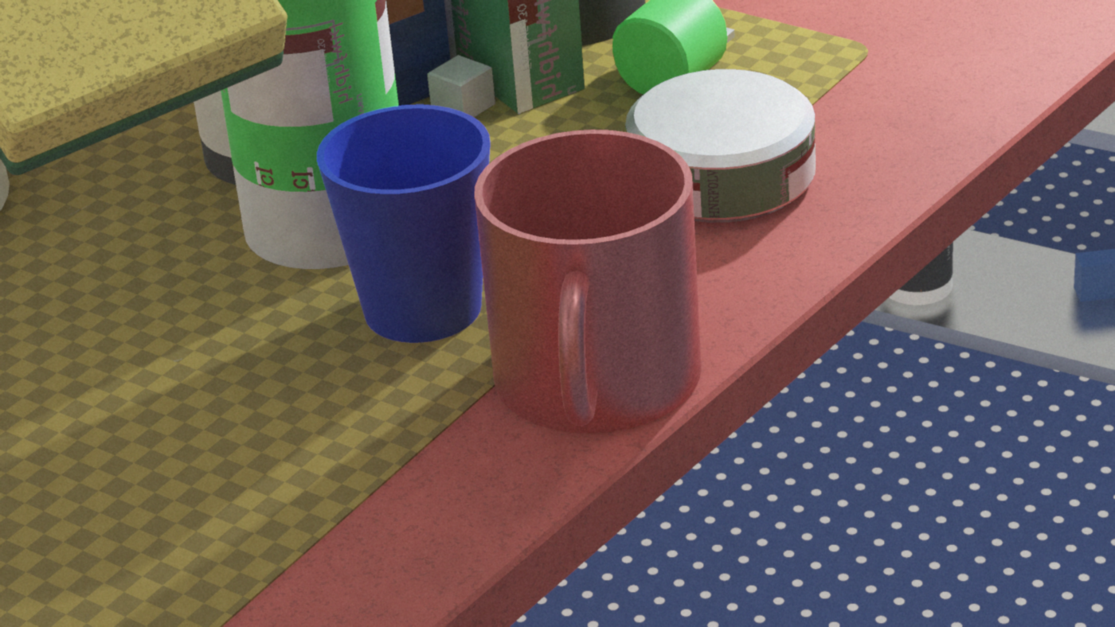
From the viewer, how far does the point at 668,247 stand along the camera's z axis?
0.994 metres

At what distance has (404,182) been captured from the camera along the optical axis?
3.623 ft

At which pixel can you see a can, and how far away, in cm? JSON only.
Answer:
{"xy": [733, 139], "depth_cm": 113.8}

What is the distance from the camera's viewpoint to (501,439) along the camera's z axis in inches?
40.49

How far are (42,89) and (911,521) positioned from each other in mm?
1606

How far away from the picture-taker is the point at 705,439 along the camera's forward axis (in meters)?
1.049

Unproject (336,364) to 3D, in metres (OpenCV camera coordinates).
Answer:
(-0.092, 0.021, 1.078)

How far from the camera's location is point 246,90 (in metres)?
1.097

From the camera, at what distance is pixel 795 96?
1.166 metres

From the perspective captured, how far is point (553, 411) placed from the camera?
1.024m

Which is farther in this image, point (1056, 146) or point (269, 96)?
point (1056, 146)

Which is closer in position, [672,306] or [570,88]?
[672,306]

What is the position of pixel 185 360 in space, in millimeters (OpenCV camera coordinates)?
(-157, 20, 1089)

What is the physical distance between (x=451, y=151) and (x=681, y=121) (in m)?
0.120

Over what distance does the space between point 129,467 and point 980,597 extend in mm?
1283

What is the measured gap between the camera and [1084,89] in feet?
4.048

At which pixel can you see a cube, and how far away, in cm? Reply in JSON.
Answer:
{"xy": [462, 86], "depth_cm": 122.6}

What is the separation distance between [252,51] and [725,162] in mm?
379

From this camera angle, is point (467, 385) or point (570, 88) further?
point (570, 88)
